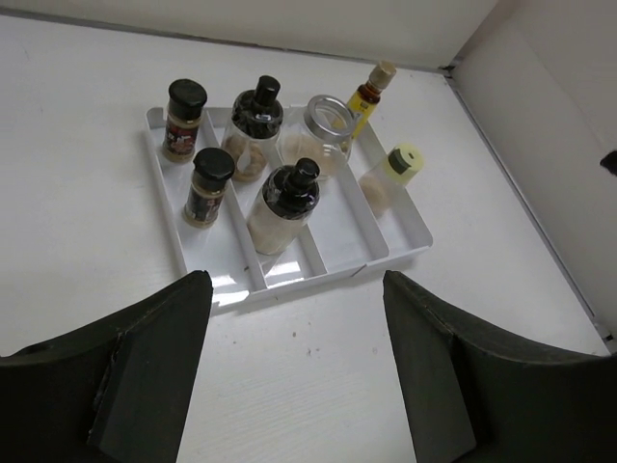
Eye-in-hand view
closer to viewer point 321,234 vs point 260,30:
point 321,234
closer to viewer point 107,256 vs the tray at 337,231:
point 107,256
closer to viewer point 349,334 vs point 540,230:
point 349,334
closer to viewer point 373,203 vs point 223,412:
point 223,412
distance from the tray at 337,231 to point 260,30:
39.5 centimeters
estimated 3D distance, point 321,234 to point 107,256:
26.1 centimeters
